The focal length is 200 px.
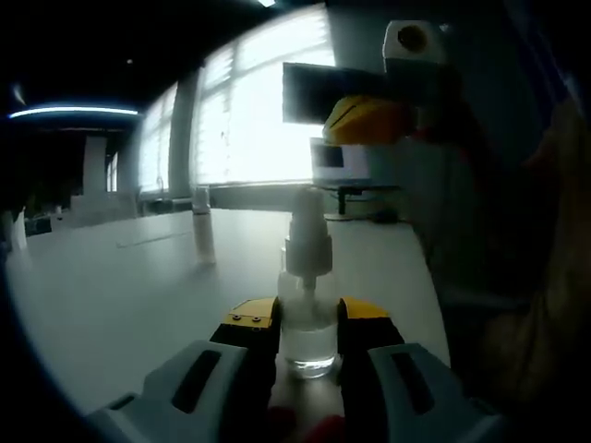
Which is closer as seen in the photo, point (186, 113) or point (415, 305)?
point (415, 305)

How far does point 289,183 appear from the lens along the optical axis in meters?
1.46

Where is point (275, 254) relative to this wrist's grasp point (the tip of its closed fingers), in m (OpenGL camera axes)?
(-0.043, -0.021, -0.221)

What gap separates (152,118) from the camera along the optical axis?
2.74 m

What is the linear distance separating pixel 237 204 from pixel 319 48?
1.58m

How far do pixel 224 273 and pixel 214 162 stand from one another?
1883 mm

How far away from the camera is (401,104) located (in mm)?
104

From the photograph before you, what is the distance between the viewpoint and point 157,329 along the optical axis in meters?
0.12

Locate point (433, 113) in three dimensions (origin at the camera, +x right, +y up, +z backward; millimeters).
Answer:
(100, 77, -110)

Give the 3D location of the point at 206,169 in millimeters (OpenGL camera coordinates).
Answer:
(-1027, 483, -1921)

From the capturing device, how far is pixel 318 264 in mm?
88

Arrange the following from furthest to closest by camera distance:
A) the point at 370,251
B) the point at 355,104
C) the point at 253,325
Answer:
the point at 370,251 → the point at 355,104 → the point at 253,325

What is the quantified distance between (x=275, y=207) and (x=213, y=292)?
1.38 meters

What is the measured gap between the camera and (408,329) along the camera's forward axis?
0.12 metres

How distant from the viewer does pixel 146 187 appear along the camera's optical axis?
2.85m

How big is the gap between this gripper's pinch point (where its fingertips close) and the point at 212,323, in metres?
0.09

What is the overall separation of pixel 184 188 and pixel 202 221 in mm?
2313

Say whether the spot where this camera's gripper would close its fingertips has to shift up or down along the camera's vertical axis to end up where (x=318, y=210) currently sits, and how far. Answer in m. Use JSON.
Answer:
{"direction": "up", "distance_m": 0.052}

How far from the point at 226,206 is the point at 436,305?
1.88 m

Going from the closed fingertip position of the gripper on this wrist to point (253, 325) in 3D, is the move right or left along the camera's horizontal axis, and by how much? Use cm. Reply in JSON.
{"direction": "left", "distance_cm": 1.9}

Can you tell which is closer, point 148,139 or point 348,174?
point 348,174

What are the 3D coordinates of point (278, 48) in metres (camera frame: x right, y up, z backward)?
(-0.222, 1.590, -1.390)

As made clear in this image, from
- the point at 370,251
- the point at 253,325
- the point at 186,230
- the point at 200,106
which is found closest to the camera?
the point at 253,325

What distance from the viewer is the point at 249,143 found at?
1619 millimetres

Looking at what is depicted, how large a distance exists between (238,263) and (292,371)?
0.22 m

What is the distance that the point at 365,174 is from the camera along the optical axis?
1.06 meters
